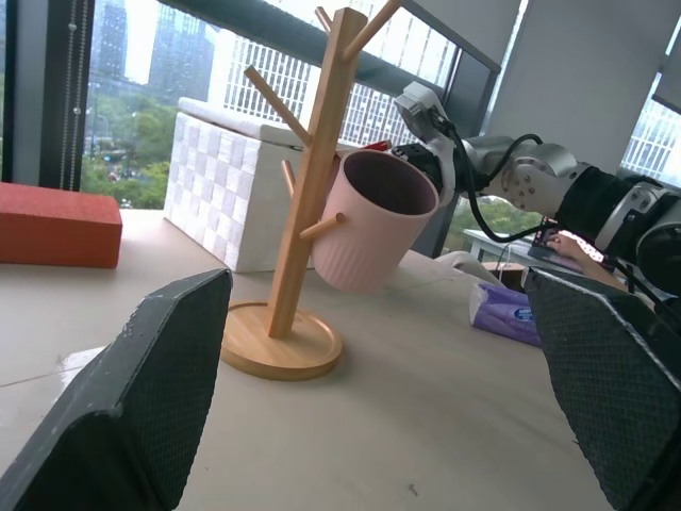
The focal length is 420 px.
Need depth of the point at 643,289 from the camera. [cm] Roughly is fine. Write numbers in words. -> Thirty-four centimetres.
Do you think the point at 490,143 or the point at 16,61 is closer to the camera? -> The point at 490,143.
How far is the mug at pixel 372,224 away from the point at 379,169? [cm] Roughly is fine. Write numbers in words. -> Seven centimetres.
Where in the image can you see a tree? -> 310,181
